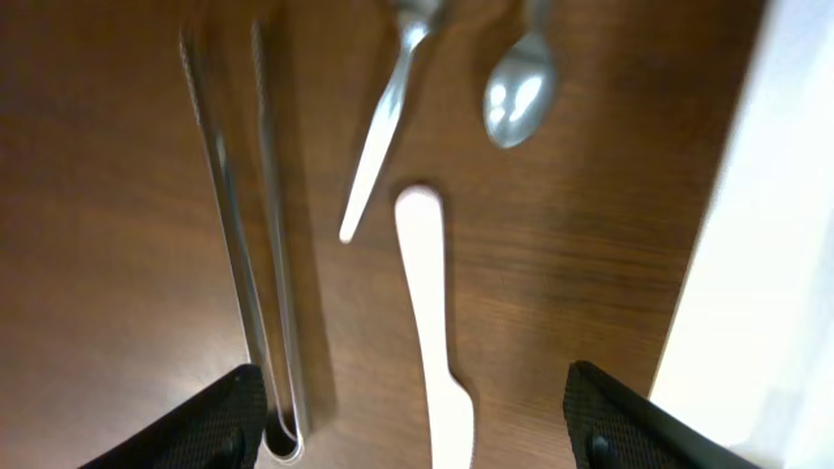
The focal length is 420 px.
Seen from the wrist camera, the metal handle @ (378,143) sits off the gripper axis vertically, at 0.021 meters up.
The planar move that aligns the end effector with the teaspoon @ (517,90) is 0.044 meters to the right and 0.048 meters up.
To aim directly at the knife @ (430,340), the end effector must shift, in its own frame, down.
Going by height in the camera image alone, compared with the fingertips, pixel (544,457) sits lower.
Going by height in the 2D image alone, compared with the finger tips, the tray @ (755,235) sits higher.
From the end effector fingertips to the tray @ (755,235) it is 0.170 meters.
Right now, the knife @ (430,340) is 0.121 meters from the gripper tips.
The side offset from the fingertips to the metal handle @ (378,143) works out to 0.019 meters to the left.
